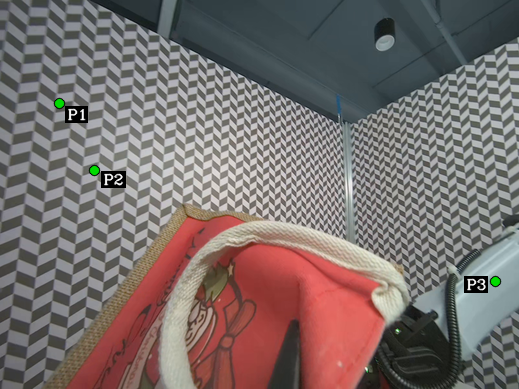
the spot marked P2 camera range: 55 cm
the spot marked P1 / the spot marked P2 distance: 14 cm
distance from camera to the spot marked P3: 20 cm
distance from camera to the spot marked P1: 54 cm
